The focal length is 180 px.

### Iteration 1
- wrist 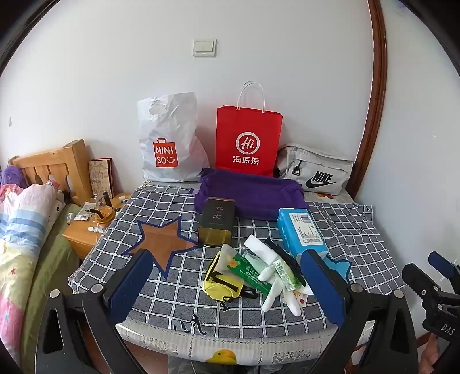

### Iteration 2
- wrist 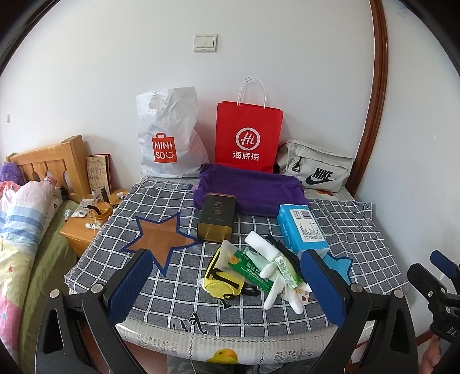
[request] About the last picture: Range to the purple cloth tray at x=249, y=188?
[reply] 618 mm
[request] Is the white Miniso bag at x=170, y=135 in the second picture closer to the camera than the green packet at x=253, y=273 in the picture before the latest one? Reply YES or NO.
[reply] NO
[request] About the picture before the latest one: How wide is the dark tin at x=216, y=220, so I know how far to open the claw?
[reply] 79 mm
